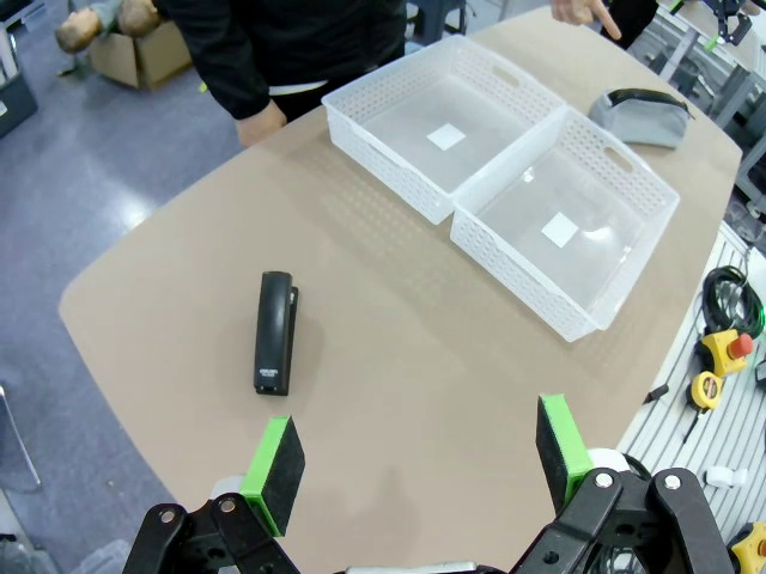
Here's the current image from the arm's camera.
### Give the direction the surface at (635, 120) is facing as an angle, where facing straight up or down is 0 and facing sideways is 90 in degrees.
81°

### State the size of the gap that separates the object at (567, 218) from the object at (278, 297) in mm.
183mm

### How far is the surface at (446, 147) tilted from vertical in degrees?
89°

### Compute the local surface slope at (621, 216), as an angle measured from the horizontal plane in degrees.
2°

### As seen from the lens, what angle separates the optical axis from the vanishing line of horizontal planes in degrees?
63°

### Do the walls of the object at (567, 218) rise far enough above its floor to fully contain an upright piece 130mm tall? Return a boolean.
false

